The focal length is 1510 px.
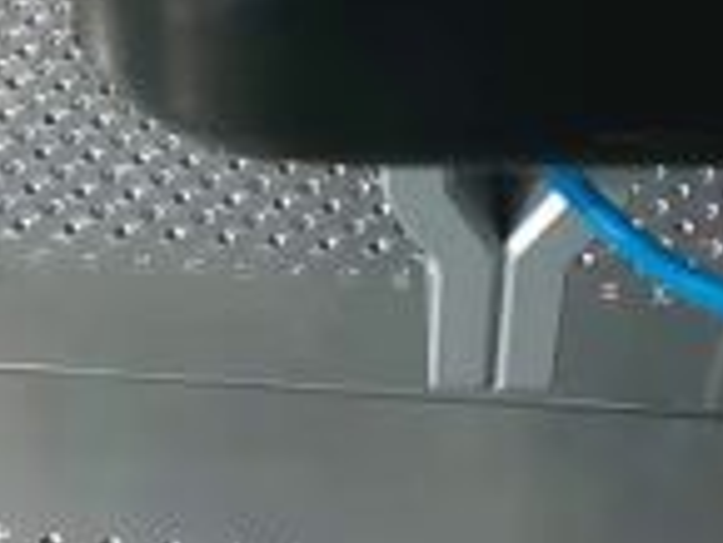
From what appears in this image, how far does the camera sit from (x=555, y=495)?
1.686 ft

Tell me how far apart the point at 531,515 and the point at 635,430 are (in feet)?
0.173

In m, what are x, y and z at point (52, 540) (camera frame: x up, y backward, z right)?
(-0.089, -0.502, -0.102)

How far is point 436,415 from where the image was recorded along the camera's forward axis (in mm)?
535

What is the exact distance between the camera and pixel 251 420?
0.533 metres

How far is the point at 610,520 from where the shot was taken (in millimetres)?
508

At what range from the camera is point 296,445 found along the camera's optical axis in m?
0.526

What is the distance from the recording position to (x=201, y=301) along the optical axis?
0.568 m

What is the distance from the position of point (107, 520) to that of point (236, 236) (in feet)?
0.436

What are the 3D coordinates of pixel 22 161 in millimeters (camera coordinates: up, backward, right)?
(44, -615, -137)

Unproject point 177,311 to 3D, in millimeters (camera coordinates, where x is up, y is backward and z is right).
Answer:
(-15, -565, -69)

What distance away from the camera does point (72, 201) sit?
600mm

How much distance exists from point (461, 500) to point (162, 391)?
0.375 ft

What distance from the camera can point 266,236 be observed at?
59.0 centimetres

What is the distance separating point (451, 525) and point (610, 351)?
9.6 centimetres

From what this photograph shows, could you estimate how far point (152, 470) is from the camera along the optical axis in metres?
0.519
